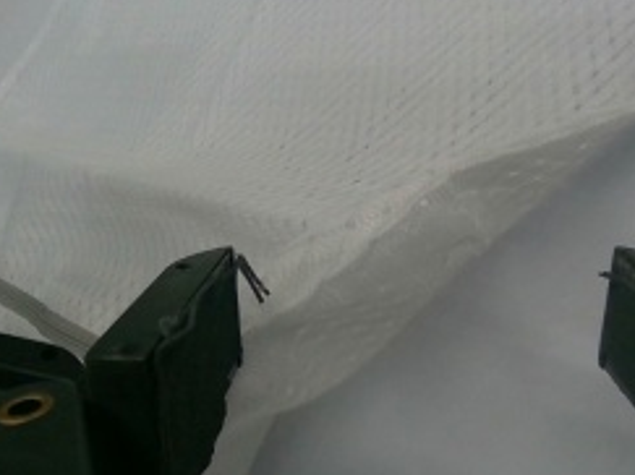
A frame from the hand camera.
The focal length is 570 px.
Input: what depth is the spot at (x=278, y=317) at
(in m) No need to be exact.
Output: 0.19 meters
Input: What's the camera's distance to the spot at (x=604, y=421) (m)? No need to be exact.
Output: 0.13 meters
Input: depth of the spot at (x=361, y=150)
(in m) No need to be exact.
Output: 0.21 meters
